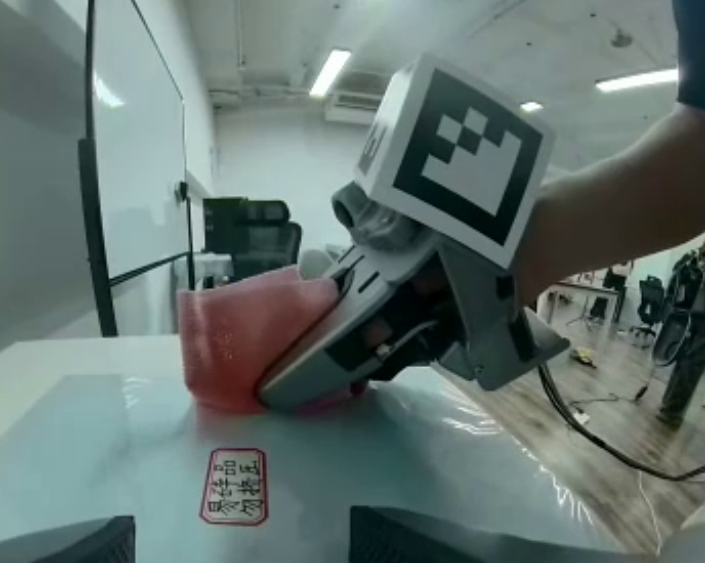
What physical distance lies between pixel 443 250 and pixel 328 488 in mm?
113

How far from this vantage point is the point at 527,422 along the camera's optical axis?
6.056 feet

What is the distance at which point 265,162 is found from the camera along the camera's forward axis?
4885mm

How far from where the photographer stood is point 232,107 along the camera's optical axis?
4.624 meters

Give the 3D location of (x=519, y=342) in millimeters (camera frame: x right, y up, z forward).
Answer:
(93, -29, 171)

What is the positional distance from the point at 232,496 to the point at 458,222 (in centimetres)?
14.6

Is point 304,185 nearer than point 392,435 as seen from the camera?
No

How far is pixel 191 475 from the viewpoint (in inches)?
4.37

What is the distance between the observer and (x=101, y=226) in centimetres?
53.1

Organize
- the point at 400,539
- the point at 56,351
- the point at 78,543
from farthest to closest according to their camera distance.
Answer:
the point at 56,351, the point at 400,539, the point at 78,543

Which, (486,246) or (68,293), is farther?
(68,293)

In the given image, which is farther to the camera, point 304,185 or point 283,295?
point 304,185

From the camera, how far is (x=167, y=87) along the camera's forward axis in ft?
3.836

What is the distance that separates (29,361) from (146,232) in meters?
0.676

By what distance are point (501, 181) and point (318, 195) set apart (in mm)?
5340

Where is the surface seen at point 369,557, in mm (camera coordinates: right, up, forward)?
(11, -75, 67)

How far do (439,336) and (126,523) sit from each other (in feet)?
0.546

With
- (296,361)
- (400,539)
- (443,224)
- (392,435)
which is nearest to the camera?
(400,539)

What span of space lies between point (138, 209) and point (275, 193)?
14.364 feet

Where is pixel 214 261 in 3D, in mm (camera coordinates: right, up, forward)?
(-1002, 190, 2182)

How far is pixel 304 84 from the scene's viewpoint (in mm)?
4545

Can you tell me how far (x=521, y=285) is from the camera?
0.557ft

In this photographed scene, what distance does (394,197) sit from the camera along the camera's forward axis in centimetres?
11.9
